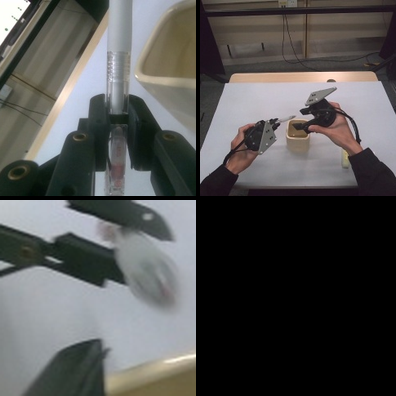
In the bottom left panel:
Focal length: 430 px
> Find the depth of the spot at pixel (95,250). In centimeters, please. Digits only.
15.3
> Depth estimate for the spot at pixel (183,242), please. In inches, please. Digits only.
13.6
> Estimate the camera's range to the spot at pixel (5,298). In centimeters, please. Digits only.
34.3
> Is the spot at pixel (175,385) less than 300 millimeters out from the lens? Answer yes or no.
yes
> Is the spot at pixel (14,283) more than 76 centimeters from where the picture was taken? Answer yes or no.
no
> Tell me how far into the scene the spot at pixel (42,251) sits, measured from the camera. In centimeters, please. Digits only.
15.4
